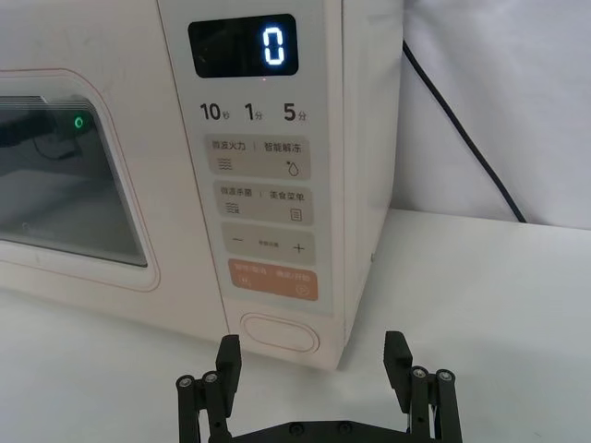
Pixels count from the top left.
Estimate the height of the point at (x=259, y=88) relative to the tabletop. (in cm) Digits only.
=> 20.3
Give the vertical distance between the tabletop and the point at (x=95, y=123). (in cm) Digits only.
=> 18.4
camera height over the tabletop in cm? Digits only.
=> 22.9
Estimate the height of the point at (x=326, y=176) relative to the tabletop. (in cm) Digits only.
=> 16.1
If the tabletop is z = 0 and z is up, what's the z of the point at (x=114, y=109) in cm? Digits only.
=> 19.3
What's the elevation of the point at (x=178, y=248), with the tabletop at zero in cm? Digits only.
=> 10.2
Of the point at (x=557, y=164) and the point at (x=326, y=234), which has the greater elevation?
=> point at (x=326, y=234)
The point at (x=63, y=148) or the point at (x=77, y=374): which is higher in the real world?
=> point at (x=63, y=148)
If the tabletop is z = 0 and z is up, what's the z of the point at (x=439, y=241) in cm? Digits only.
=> 0.0
